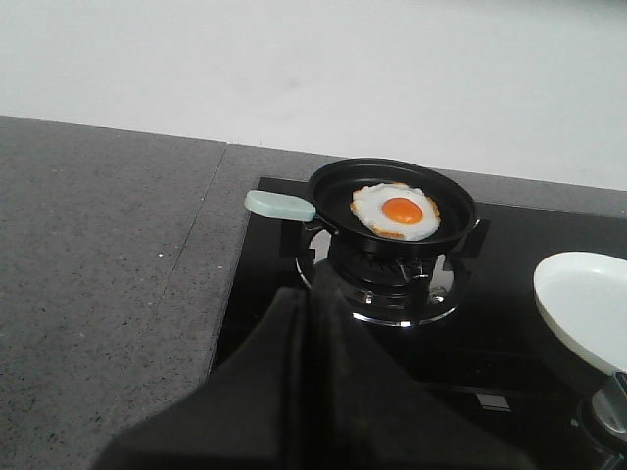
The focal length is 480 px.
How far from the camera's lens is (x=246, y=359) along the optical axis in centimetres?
8.5

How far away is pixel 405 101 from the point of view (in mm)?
692

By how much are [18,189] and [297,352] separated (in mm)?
584

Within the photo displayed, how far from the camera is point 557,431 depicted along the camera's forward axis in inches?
14.43

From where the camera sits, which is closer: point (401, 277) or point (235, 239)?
point (401, 277)

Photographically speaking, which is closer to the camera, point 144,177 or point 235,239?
point 235,239

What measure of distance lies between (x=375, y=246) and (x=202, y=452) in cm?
35.9

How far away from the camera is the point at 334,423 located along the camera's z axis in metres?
0.072

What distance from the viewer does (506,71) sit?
2.185ft

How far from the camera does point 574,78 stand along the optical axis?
2.200ft

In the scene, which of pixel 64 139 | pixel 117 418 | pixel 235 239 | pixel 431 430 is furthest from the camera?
pixel 64 139

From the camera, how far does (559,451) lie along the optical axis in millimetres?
352

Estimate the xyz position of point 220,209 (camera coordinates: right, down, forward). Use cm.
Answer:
(-11.2, -0.5, 57.8)

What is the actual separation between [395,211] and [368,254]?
0.048m

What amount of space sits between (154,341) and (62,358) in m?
0.068

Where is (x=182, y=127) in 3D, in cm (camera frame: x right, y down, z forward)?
(-19.8, -12.9, 72.6)

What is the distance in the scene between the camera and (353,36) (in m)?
0.642

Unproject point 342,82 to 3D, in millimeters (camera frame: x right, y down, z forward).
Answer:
(40, -184, 678)

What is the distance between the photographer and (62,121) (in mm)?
727

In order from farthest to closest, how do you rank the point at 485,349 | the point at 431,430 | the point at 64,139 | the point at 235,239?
the point at 64,139
the point at 235,239
the point at 485,349
the point at 431,430

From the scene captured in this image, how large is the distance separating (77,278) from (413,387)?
0.446m

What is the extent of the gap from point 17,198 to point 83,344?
0.252 m

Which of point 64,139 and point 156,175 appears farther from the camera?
point 64,139
